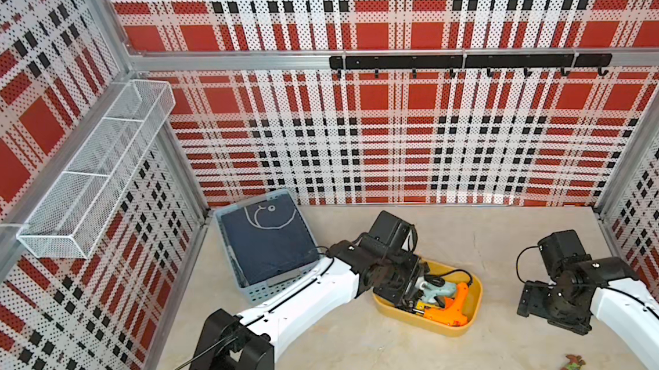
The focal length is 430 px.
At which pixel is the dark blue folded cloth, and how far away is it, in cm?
(266, 239), 108.2 cm
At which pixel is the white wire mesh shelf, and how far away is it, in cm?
(74, 214), 70.4 cm
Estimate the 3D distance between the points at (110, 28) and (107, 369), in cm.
68.3
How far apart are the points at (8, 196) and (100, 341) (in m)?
0.330
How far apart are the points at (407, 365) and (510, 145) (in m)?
0.636
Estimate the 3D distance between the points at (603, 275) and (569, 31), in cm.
58.5
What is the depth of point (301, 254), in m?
1.052
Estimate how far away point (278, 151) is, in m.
1.142
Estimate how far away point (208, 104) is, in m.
1.016
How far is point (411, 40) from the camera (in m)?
0.903
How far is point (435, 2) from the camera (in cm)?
84.6
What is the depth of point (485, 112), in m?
1.056
